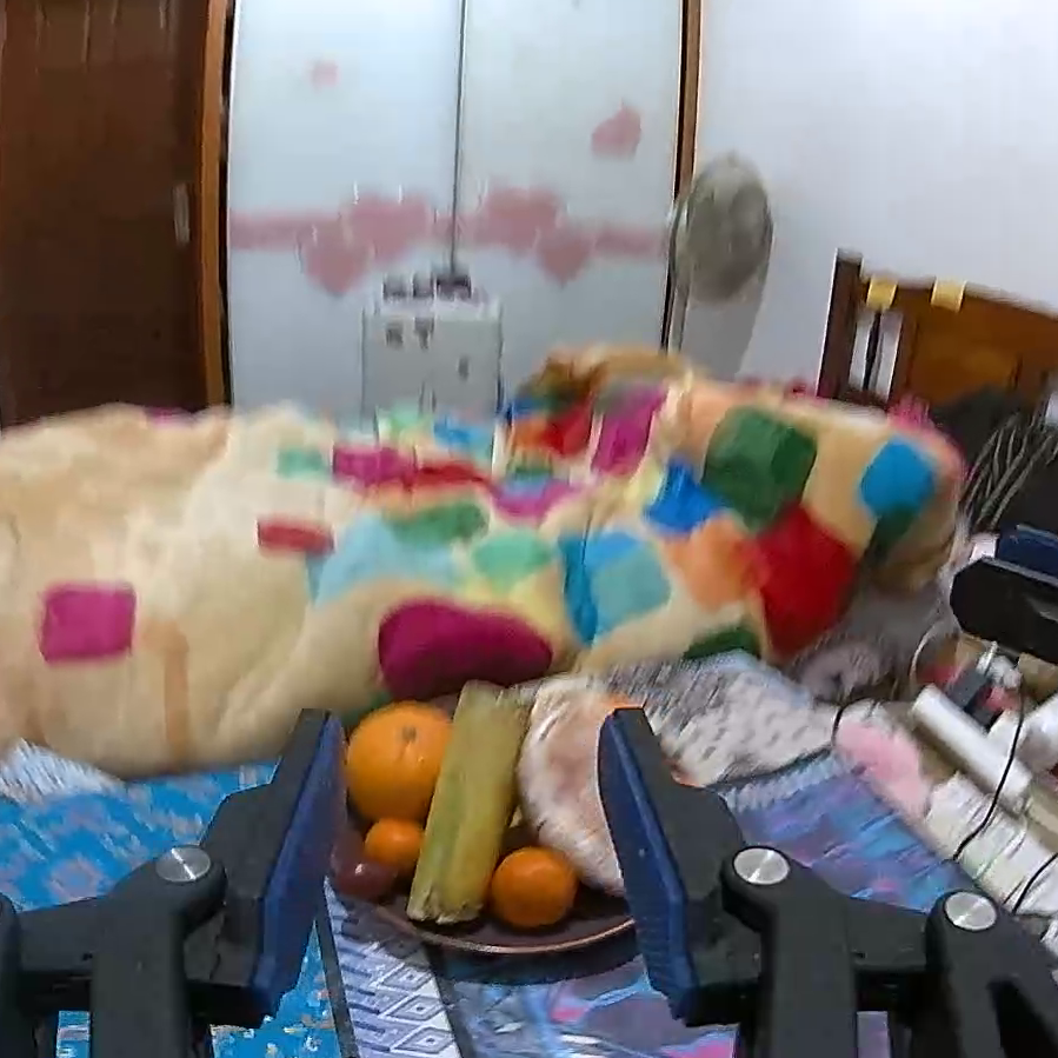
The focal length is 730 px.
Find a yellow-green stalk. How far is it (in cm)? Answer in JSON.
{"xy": [467, 804], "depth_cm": 30.4}
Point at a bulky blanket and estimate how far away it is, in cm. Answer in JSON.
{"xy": [356, 563], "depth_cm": 64.7}
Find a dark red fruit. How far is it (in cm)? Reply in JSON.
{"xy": [361, 874], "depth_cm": 30.1}
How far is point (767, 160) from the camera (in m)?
1.786
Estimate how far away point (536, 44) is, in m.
1.835
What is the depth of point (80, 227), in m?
2.163
